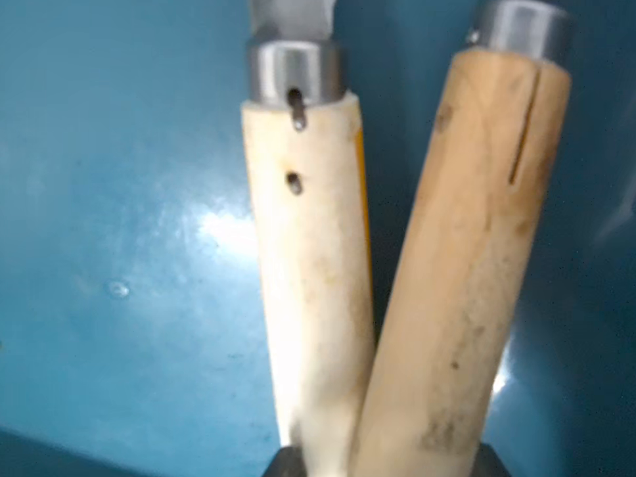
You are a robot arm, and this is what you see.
[request] Calculate the distance from pixel [167, 428] to pixel [120, 244]. In meters, please. Tell me briefly.
[reply] Around 0.054 metres, point to point.
[request] Which one is deeper in the image, pixel [120, 244] or pixel [510, 21]? Answer in a sentence.
[reply] It would be pixel [120, 244].
[request] What's nearer the camera in this picture, pixel [597, 41] or pixel [0, 366]? Tell me briefly.
[reply] Pixel [597, 41], by the look of it.
[request] Checking: how far is pixel [151, 219] from my camera right now? In meters, please. Tell me briefly.
[reply] Somewhere near 0.107 metres.
